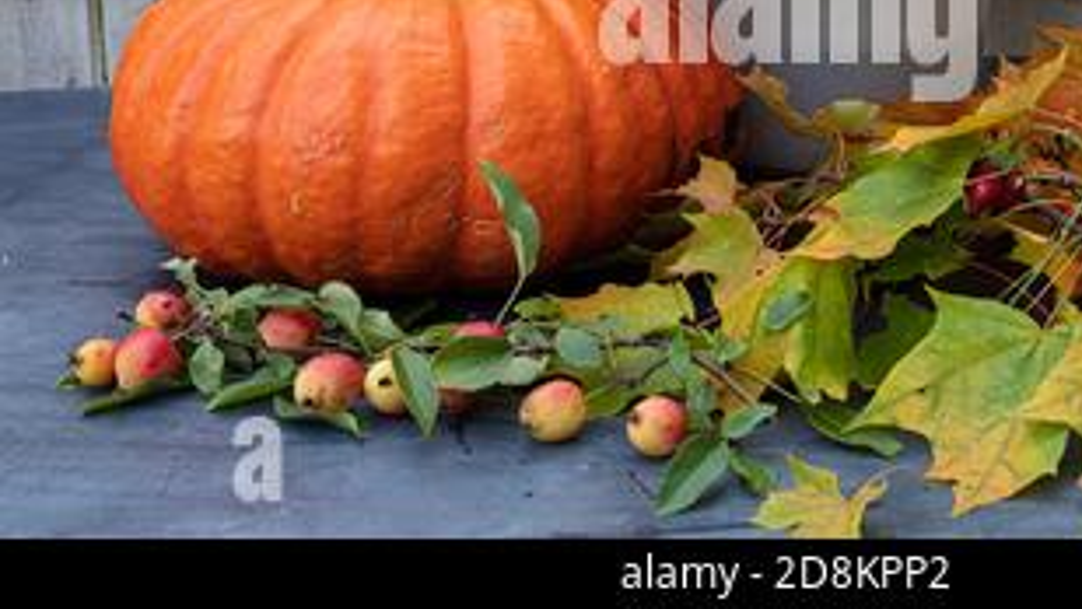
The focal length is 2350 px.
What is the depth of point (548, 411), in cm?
105.8
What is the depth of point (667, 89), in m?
1.284
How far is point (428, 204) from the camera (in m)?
1.204
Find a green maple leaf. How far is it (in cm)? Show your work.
Pixel: (975, 400)
Opposite edges: (961, 299), (992, 502)
Span in pixels = sqrt((992 - 961)**2 + (502 - 299)**2) = 205 px
Actual span ~ 9.1 cm
Depth = focal length * actual span / span in pixels = 2350 * 9.1 / 205 = 104.3 cm
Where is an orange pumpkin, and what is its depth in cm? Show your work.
Pixel: (397, 110)
Opposite edges: (110, 117), (733, 103)
Span in pixels = sqrt((733 - 110)**2 + (117 - 103)**2) = 623 px
Actual span ~ 32.5 cm
Depth = focal length * actual span / span in pixels = 2350 * 32.5 / 623 = 122.6 cm
